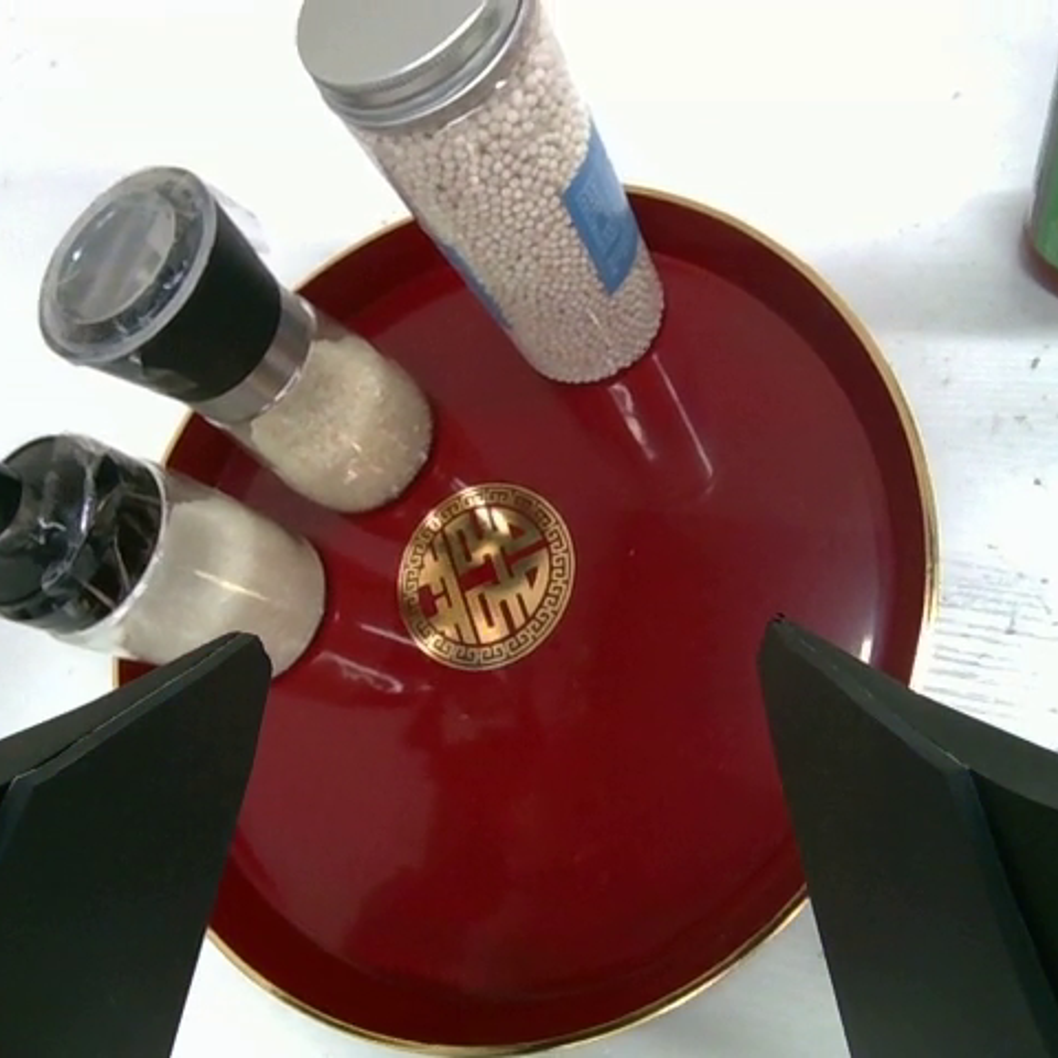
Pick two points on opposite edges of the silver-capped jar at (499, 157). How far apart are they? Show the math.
Real size ≈ 5.4 cm
Edge pixels: (420, 219), (578, 97)
Size in the image = √((578 − 420)² + (219 − 97)²) = 200 px
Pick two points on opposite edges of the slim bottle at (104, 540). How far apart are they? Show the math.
Real size ≈ 5.7 cm
Edge pixels: (68, 640), (135, 460)
Size in the image = √((135 − 68)² + (640 − 460)²) = 192 px
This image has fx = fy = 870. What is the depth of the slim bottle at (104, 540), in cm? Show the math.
Depth = focal length × real size / size in the image = 870 × 5.7 / 192 = 25.8 cm
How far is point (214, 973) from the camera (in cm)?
31.2
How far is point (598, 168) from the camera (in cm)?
24.9
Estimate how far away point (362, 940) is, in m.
0.291
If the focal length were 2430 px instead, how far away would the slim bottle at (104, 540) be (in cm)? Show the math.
Depth = focal length × real size / size in the image = 2430 × 5.7 / 192 = 72.1 cm
